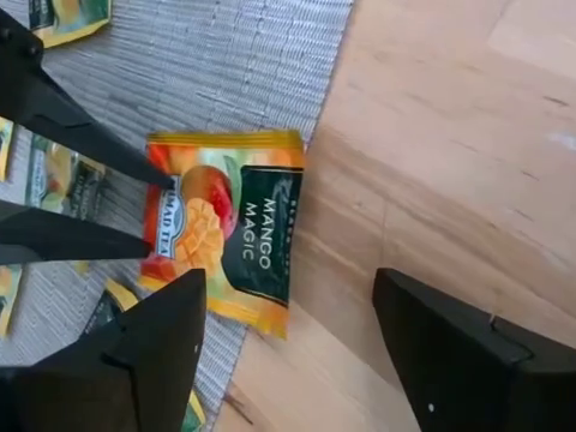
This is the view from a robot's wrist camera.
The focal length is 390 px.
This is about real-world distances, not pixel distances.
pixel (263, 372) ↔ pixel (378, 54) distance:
0.104 metres
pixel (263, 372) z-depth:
0.130 metres
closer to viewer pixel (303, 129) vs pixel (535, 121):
pixel (535, 121)
